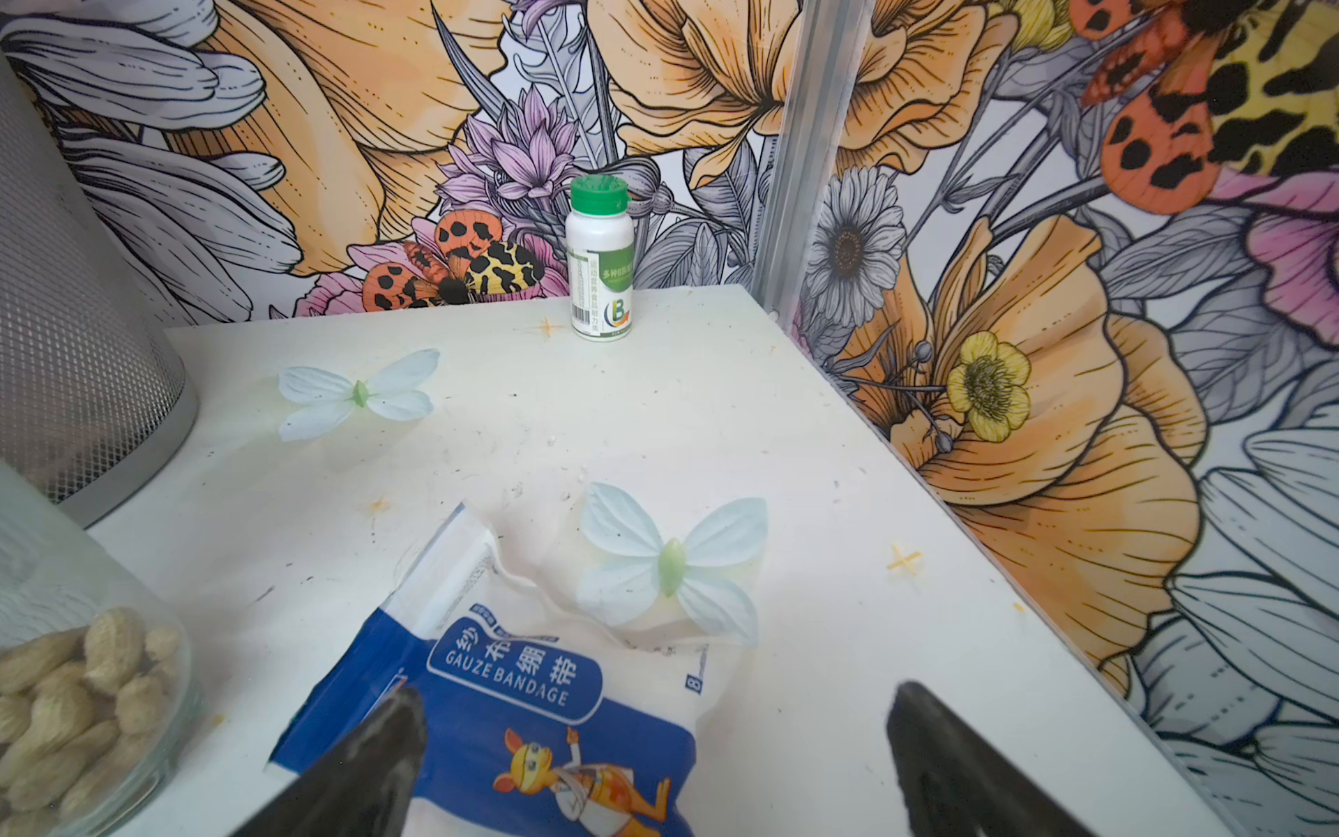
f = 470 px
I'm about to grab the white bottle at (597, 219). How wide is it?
4.8cm

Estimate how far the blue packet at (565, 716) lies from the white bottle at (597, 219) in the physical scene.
29.0cm

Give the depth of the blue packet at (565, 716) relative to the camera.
14.8cm

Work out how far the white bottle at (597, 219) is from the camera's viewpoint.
33.0cm

